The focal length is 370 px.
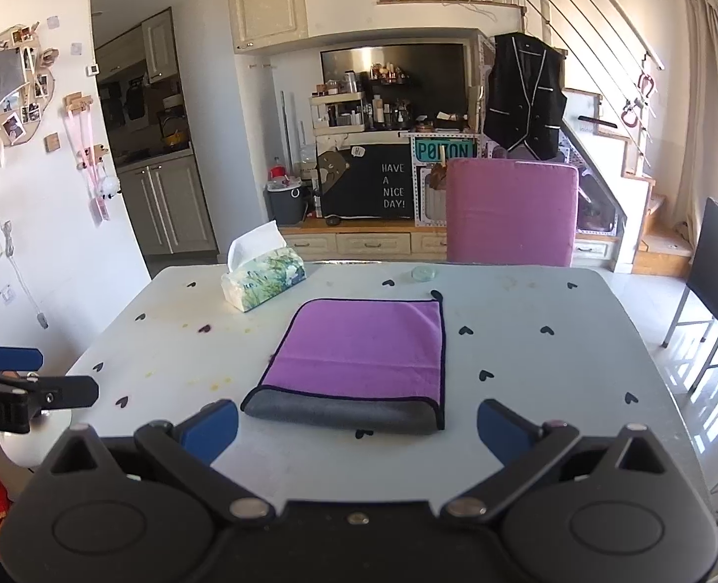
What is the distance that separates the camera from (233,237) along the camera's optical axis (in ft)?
8.390

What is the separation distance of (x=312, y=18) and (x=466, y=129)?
1139 mm

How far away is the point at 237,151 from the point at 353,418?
7.101 feet

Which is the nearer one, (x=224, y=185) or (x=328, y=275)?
(x=328, y=275)

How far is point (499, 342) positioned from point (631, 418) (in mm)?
273

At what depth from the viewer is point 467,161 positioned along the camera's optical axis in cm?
179.1

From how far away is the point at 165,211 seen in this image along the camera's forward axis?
100.26 inches

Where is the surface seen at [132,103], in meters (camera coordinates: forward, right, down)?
(2.531, -2.010, -1.707)

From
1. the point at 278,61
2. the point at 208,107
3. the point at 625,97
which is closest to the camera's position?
the point at 625,97

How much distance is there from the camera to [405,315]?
0.696m

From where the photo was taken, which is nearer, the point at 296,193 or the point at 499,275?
the point at 499,275

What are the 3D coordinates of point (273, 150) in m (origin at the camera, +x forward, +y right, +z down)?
(2.480, -0.612, -1.024)

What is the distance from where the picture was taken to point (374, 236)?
2.365m

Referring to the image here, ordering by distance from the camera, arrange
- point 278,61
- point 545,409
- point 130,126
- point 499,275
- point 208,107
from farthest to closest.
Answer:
point 130,126, point 278,61, point 208,107, point 499,275, point 545,409

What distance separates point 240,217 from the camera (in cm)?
245.5

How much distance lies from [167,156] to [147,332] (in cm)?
208.5

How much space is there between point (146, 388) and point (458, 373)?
0.554 m

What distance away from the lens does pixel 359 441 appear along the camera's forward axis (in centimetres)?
47.3

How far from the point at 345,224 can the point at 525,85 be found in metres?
1.439

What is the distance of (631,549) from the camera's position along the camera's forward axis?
0.035 m

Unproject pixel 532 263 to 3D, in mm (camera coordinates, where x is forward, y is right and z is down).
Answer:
(1959, 998, -172)

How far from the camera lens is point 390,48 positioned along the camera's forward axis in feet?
6.778

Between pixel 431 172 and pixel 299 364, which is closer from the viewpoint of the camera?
pixel 299 364
